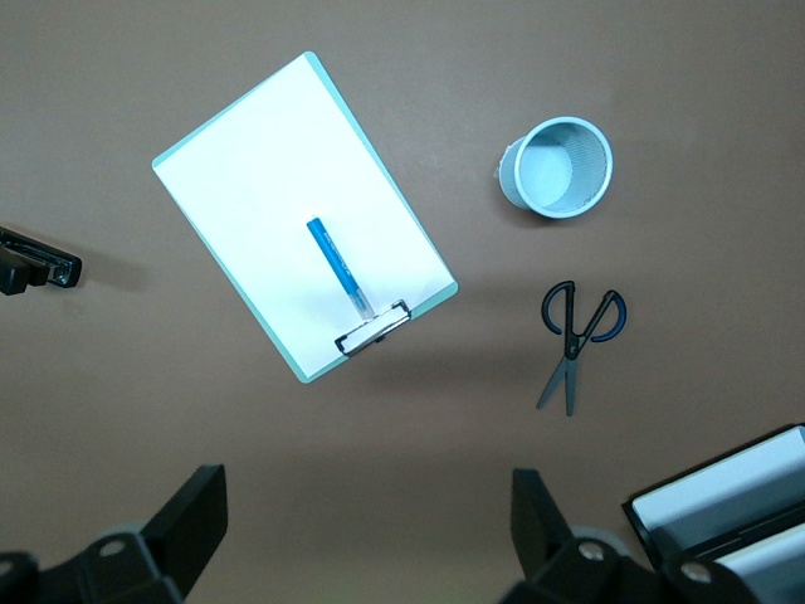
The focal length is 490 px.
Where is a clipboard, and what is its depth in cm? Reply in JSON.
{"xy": [286, 157], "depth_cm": 54.1}
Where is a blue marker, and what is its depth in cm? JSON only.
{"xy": [317, 229], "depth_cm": 54.3}
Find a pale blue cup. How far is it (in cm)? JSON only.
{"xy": [555, 170], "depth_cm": 53.1}
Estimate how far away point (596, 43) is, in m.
0.512
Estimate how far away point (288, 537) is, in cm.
63.3
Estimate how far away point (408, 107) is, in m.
0.530
